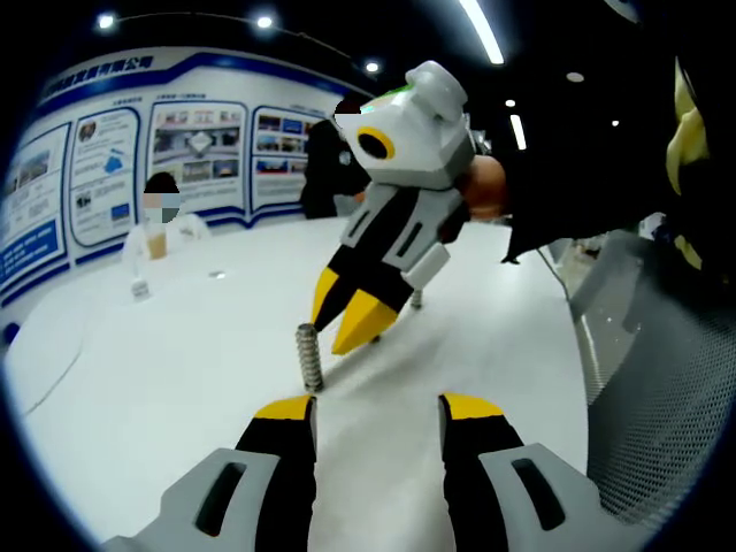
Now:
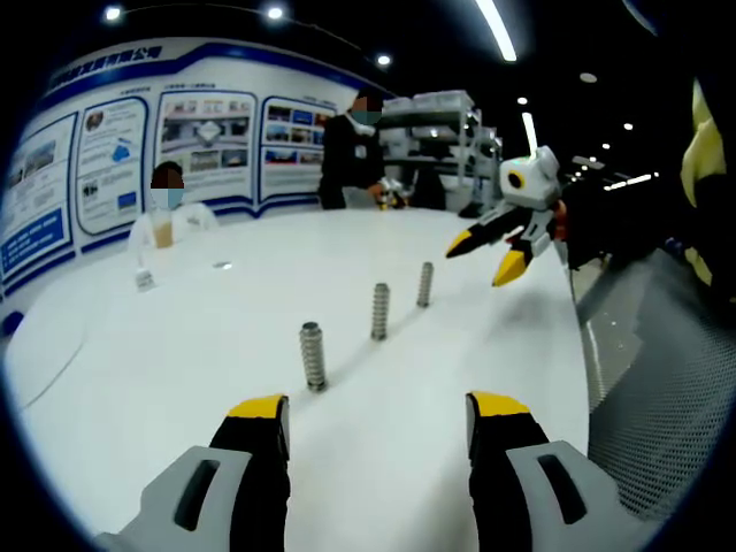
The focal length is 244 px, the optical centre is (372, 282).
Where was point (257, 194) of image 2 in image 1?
[248, 205]
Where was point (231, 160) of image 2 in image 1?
[223, 170]
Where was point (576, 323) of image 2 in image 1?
[570, 319]
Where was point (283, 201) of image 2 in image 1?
[275, 211]
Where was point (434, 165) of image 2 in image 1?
hidden
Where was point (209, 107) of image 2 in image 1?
[200, 117]
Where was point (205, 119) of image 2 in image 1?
[196, 129]
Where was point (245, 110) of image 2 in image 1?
[236, 120]
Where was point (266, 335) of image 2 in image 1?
[262, 340]
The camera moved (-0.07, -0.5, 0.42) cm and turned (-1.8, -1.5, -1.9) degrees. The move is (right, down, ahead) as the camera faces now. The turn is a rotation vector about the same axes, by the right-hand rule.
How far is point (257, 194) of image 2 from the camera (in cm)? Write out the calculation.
Match in image 1: (248, 205)
Lens distortion: too large to triangulate
Estimated depth: about 202.9 cm
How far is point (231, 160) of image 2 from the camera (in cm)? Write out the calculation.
Match in image 1: (223, 170)
Lens distortion: too large to triangulate
Estimated depth: about 169.8 cm
